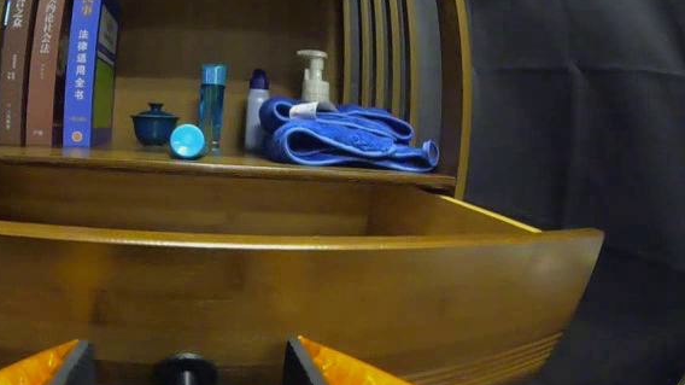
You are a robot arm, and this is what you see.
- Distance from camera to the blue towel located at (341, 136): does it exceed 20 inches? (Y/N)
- N
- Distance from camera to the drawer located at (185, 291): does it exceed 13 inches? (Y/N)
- N
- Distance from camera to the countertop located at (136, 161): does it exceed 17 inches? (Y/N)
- N
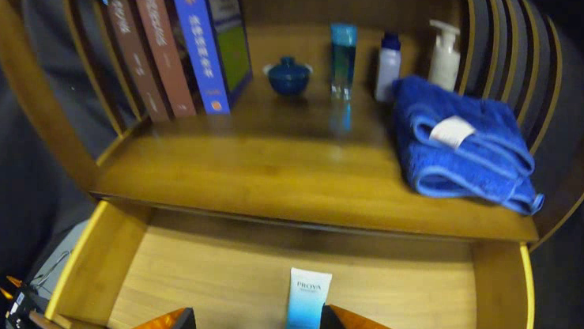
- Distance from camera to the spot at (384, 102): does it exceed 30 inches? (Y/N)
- N
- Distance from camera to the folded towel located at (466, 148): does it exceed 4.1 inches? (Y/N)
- Y
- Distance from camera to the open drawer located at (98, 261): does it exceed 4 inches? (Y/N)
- Y
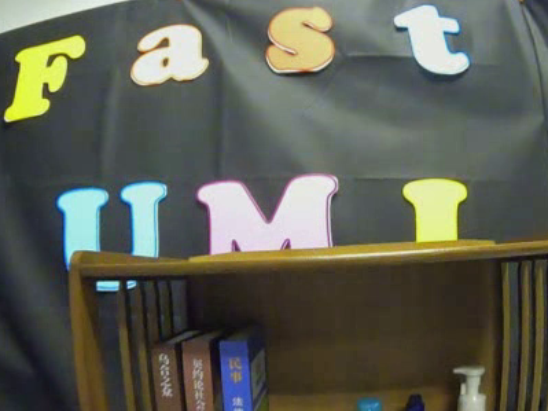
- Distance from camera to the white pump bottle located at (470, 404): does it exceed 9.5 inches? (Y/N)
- Y
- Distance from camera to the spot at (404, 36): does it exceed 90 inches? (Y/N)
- N
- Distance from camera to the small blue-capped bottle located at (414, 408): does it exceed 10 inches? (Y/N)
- Y
